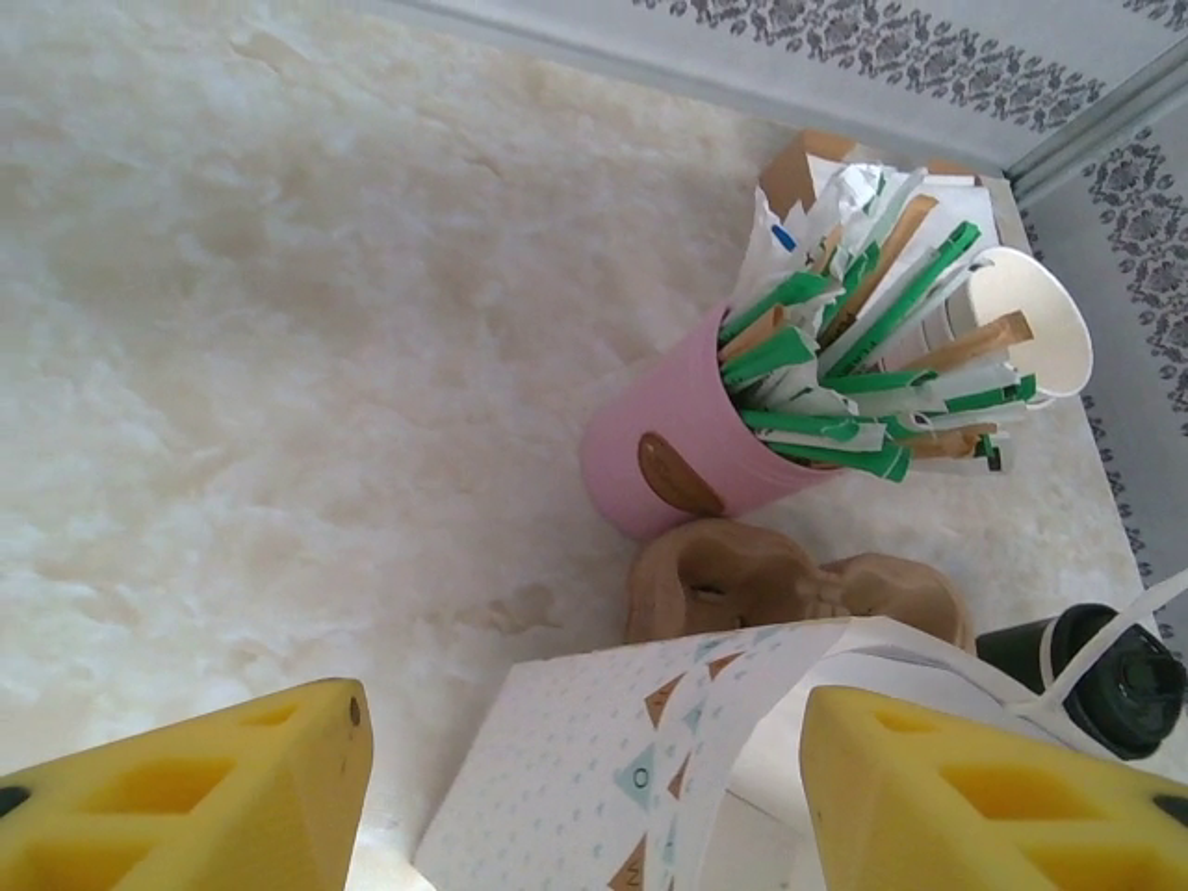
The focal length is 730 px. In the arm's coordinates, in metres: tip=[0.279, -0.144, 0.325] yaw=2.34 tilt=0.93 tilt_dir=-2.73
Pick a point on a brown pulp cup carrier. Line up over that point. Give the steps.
Brown pulp cup carrier: at (708, 576)
Spot straight below the gripper: (319, 741)
Error right in the picture ≈ 0.192 m
Error up in the picture ≈ 0.089 m
Picture right, in the arm's axes = (cos(yaw), sin(yaw)) = (cos(2.34), sin(2.34)) = (-0.696, 0.718)
Picture up, in the arm's axes = (-sin(yaw), cos(yaw)) = (-0.718, -0.696)
Move = error right * picture right + error up * picture up = 0.192 * (-0.696, 0.718) + 0.089 * (-0.718, -0.696) = (-0.198, 0.076) m
Goal = tip + move = (0.279, -0.144) + (-0.198, 0.076) = (0.081, -0.068) m
Length of the move = sqrt((-0.198)^2 + 0.076^2) = 0.212 m
Lined up already (within 0.02 m)? 0.212 >= 0.02, so no
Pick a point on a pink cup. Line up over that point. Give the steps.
Pink cup: at (671, 453)
Spot straight below the gripper: (319, 741)
Error right in the picture ≈ 0.143 m
Error up in the picture ≈ 0.139 m
Picture right, in the arm's axes = (cos(yaw), sin(yaw)) = (cos(2.34), sin(2.34)) = (-0.696, 0.718)
Picture up, in the arm's axes = (-sin(yaw), cos(yaw)) = (-0.718, -0.696)
Move = error right * picture right + error up * picture up = 0.143 * (-0.696, 0.718) + 0.139 * (-0.718, -0.696) = (-0.199, 0.006) m
Goal = tip + move = (0.279, -0.144) + (-0.199, 0.006) = (0.080, -0.138) m
Length of the move = sqrt((-0.199)^2 + 0.006^2) = 0.199 m
Lined up already (within 0.02 m)? 0.199 >= 0.02, so no
